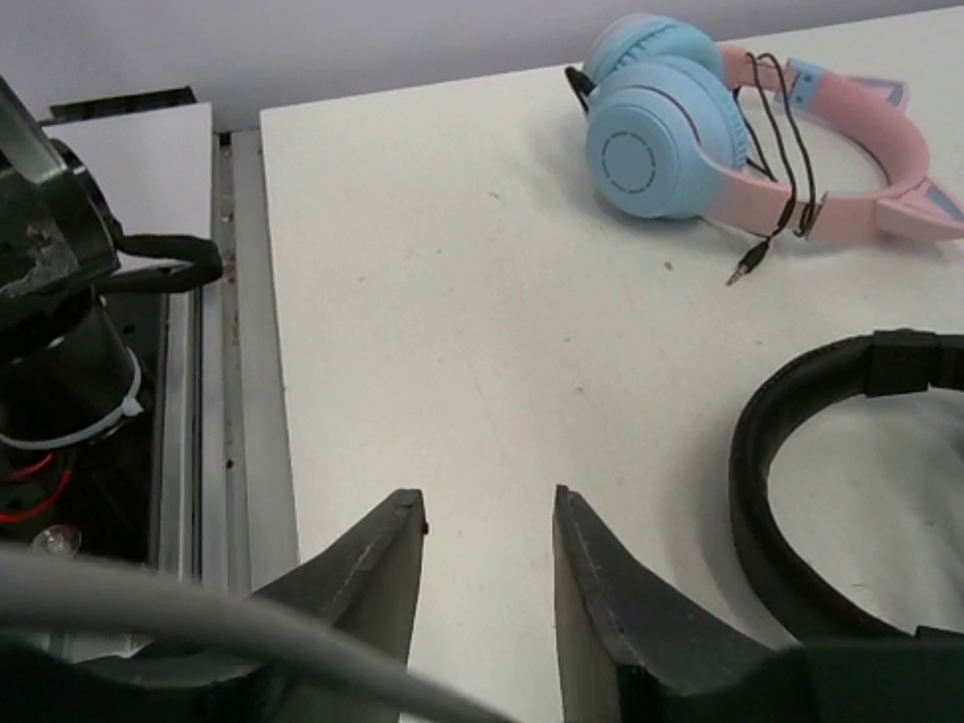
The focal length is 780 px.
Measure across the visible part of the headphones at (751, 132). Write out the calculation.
True size ~ 19.6 cm
Endpoints: (585, 107), (930, 159)
Apparent size = sqrt((930 - 585)**2 + (159 - 107)**2) = 349 px
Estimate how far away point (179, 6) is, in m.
0.51
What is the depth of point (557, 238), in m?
0.44
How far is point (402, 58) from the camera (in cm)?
57.4
